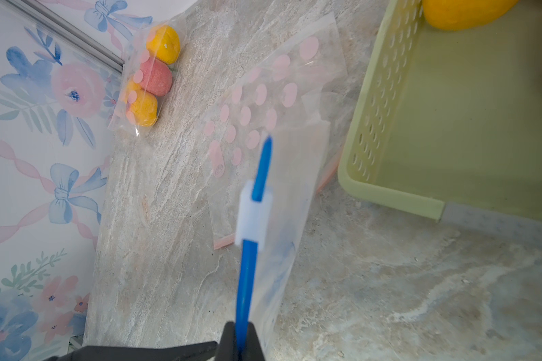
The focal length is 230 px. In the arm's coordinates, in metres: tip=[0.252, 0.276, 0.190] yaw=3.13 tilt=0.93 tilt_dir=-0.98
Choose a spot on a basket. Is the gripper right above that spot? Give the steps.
Basket: at (385, 106)
Spot straight below the gripper: (348, 296)
Error right in the image ≈ 0.058 m
Error up in the image ≈ 0.159 m
Image right, in the arm's axes = (cos(yaw), sin(yaw)) = (cos(3.13), sin(3.13)) = (-1.000, 0.012)
Image up, in the arm's axes = (-sin(yaw), cos(yaw)) = (-0.012, -1.000)
Move = error right × image right + error up × image up = 0.058 × (-1.000, 0.012) + 0.159 × (-0.012, -1.000) = (-0.060, -0.158) m
New position = tip + move = (0.252, 0.276) + (-0.060, -0.158) = (0.192, 0.118) m
Length of the move = √((-0.060)² + (-0.158)²) = 0.169 m
Lined up (within 0.02 m)? 0.169 ≥ 0.02, so no
